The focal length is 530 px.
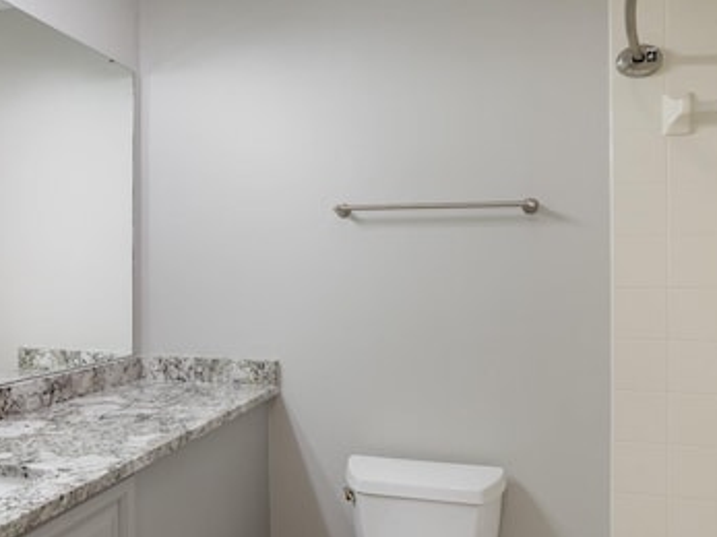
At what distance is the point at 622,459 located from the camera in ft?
4.98

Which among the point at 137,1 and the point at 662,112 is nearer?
the point at 662,112

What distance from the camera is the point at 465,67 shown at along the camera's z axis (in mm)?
1661

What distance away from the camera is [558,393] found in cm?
157

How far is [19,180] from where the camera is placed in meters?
1.59

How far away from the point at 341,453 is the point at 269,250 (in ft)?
2.34

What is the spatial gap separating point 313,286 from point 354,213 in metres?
0.27

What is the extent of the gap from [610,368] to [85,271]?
65.8 inches

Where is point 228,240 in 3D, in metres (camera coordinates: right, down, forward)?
(-0.45, -0.09, 1.85)

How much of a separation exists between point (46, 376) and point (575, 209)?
5.42ft

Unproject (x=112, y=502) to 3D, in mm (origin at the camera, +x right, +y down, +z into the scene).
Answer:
(-521, 498, 1104)

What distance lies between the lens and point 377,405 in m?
1.70

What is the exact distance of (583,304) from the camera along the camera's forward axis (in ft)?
5.11

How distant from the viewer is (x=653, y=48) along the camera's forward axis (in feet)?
4.94

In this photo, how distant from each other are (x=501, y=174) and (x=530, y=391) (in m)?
0.66

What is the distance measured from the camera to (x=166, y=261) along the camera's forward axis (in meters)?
1.91

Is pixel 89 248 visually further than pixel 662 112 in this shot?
Yes

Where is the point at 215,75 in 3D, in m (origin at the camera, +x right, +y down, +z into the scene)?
(-0.50, -0.67, 1.88)

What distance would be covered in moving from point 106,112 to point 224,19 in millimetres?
518

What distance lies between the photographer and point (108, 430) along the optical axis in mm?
1312
